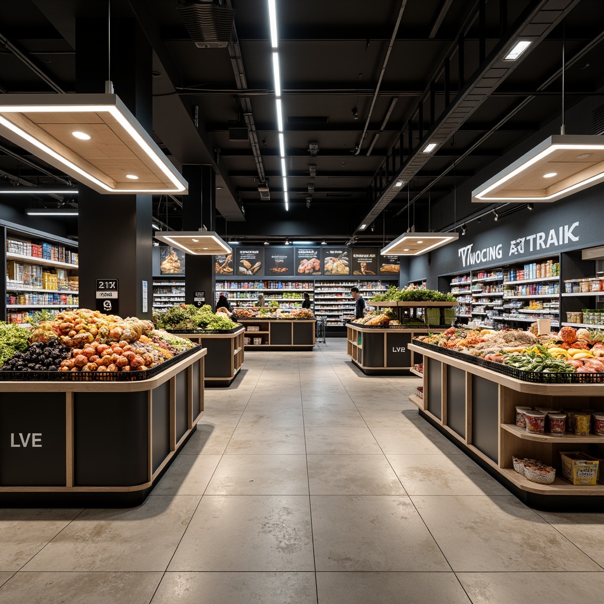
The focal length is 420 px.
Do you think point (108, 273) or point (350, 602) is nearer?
point (350, 602)

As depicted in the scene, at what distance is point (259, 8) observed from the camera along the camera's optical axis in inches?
198

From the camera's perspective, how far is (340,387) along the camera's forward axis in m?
7.42

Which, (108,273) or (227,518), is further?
(108,273)

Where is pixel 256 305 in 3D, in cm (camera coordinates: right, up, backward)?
(-184, -15, -1678)

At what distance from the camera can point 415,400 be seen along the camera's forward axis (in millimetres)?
5668

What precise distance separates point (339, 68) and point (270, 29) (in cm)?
209

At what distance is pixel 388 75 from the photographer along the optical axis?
646 cm

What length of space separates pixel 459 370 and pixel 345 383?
367 centimetres

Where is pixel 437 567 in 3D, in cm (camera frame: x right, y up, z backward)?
(75, -147, -232)

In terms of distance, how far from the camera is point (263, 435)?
468 cm

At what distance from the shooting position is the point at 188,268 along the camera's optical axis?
988 centimetres

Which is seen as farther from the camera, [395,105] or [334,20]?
[395,105]

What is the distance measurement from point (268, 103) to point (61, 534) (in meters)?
7.02

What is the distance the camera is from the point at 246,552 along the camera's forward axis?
2451 millimetres

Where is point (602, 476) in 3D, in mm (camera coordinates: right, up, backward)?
(2244, -1302, -3121)

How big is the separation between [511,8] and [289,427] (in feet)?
18.6

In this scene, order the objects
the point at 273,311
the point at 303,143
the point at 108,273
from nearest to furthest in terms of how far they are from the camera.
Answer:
the point at 108,273
the point at 303,143
the point at 273,311

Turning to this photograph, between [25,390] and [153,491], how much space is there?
122cm

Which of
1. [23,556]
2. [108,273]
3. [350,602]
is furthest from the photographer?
[108,273]

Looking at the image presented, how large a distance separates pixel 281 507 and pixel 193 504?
0.65m

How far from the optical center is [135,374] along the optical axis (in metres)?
3.11

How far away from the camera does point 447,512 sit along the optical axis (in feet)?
9.65
